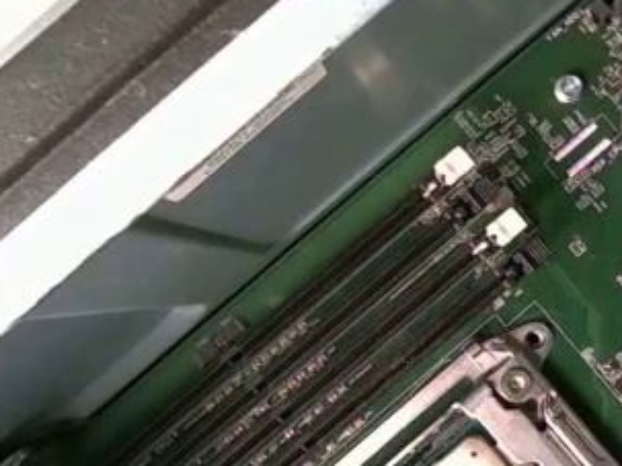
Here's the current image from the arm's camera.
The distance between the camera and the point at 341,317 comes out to 22 cm.
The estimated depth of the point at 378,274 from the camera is 22 cm.
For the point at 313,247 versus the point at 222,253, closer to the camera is the point at 222,253.
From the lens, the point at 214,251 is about 18 cm away.
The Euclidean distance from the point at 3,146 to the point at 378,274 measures 15 cm.
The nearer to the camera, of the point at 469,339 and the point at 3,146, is the point at 3,146.
